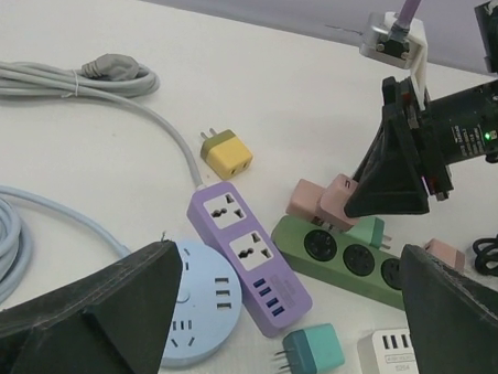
Input: If objects were handed over in order from the top of the image to the bottom, which of the green power strip located at 327,256 or the white power strip located at 387,355 would be handed over last?
A. the green power strip B. the white power strip
Output: B
Input: With y pointing up, when moving the mouse from the green power strip located at 327,256 to the white power strip located at 387,355, is the vertical offset positive or negative?
A. negative B. positive
Output: A
Input: To set a cup down right next to the white power strip located at 387,355, which side of the image should it go on, left or right?
A. left B. right
Output: B
